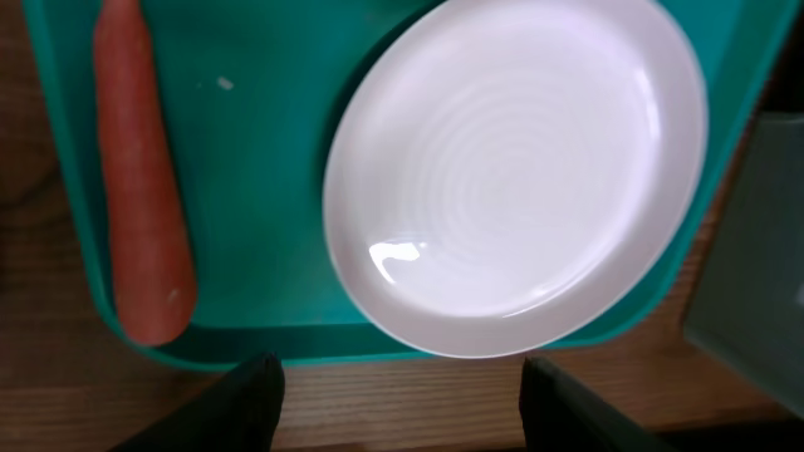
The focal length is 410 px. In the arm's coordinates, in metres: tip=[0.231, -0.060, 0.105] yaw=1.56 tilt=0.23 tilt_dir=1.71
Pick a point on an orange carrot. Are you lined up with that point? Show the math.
Orange carrot: at (152, 259)
Going straight down, the gripper lands at: (350, 212)
Gap right in the image ≈ -0.081 m
Gap up in the image ≈ -0.009 m
Image right, in the arm's axes = (cos(yaw), sin(yaw)) = (cos(1.56), sin(1.56)) = (0.011, 1.000)
Image up, in the arm's axes = (-sin(yaw), cos(yaw)) = (-1.000, 0.011)
Move = gap right × image right + gap up × image up = -0.081 × (0.011, 1.000) + (-0.009) × (-1.000, 0.011) = (0.008, -0.081) m
Target = tip + move = (0.231, -0.060) + (0.008, -0.081) = (0.239, -0.141) m
Length of the move = √(0.008² + (-0.081)²) = 0.081 m
Lined up (within 0.02 m)? 0.081 ≥ 0.02, so no
